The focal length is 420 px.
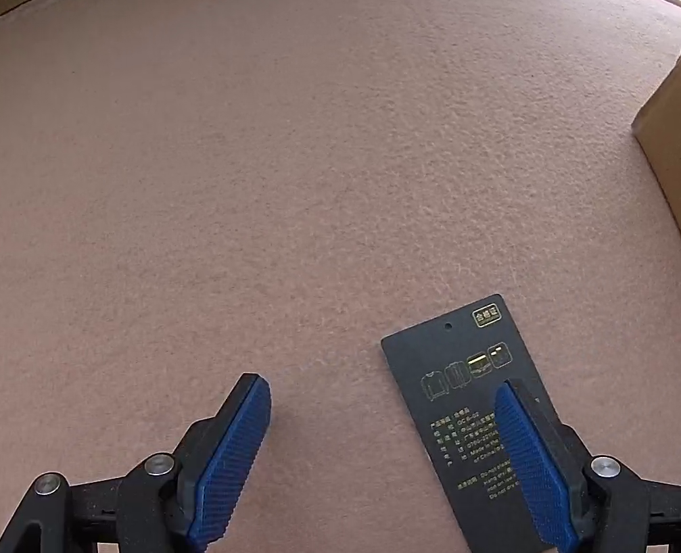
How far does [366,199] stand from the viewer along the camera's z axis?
0.159 metres

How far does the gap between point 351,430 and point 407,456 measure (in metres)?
0.020

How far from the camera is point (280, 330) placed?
0.140 metres

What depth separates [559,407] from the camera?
0.130 meters

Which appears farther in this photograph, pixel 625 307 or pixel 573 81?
pixel 573 81

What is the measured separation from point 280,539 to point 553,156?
194 millimetres

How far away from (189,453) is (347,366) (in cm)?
6.6

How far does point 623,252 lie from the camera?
15.3cm

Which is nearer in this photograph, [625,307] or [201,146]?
[625,307]

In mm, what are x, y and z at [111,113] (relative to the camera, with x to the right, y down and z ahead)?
(-118, -81, 177)

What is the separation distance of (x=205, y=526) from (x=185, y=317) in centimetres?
8.6

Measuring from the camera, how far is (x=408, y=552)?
113 mm

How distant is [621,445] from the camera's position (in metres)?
0.123

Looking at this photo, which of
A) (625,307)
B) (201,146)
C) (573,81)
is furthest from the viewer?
(573,81)

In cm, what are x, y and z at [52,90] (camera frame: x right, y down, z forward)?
(-17.6, -10.8, 18.6)

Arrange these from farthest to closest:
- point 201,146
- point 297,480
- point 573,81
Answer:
point 573,81, point 201,146, point 297,480

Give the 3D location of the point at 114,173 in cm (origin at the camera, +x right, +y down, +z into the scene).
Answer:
(-10.3, -4.5, 16.3)

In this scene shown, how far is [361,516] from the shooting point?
11.8 cm

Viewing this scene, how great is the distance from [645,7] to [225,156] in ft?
1.297

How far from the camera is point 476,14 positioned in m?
0.211

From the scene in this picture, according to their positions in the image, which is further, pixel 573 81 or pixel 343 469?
pixel 573 81

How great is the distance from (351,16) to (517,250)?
0.529 feet

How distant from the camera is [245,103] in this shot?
0.177 m
